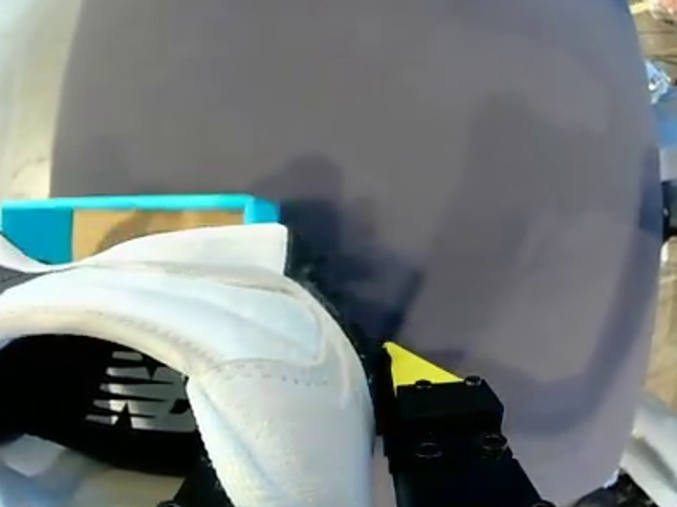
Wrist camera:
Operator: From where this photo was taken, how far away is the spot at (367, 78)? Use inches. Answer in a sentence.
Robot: The distance from the camera to the spot at (367, 78) comes out to 16.1 in.
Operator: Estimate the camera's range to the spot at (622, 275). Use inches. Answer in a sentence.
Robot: From the lens, the spot at (622, 275) is about 18.1 in away.
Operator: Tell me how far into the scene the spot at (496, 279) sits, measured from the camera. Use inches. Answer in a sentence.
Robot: The picture puts the spot at (496, 279) at a depth of 17.5 in.
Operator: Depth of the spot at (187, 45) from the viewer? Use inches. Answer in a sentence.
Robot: The picture puts the spot at (187, 45) at a depth of 15.3 in.
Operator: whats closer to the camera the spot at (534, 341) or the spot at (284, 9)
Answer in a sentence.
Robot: In the depth comparison of the spot at (534, 341) and the spot at (284, 9), the closer one is the spot at (284, 9).
